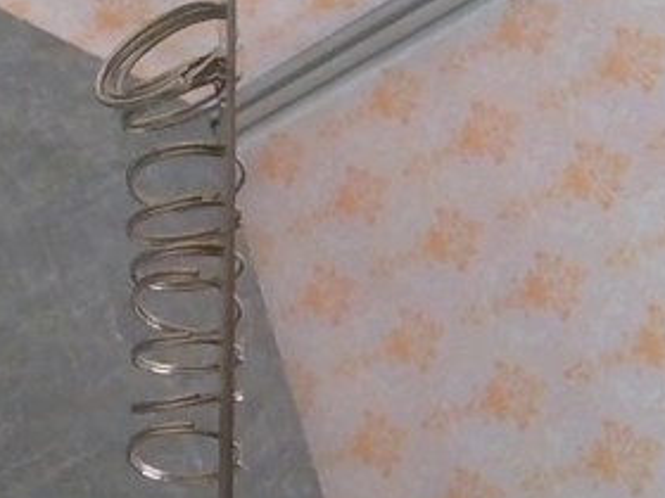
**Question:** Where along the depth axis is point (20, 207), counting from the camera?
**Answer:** about 0.567 metres

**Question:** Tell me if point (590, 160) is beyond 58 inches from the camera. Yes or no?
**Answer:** no

